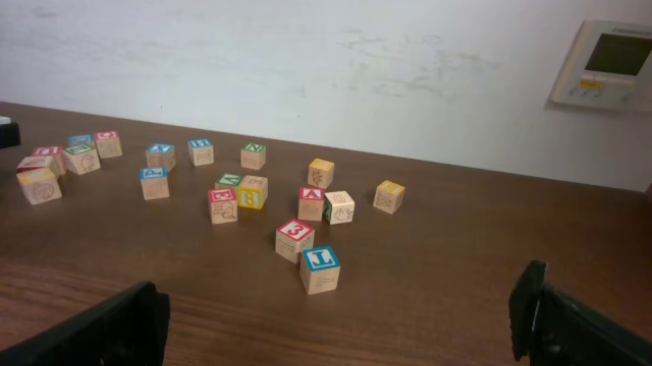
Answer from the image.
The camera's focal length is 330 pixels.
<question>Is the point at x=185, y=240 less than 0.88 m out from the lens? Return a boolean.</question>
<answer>True</answer>
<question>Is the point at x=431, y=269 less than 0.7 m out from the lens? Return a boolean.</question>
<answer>True</answer>
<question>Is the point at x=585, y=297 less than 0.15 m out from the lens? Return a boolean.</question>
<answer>False</answer>
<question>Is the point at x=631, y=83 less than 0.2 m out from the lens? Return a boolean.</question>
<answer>False</answer>
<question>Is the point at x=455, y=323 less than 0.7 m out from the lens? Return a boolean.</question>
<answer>True</answer>
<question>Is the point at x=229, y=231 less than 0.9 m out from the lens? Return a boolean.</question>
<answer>True</answer>
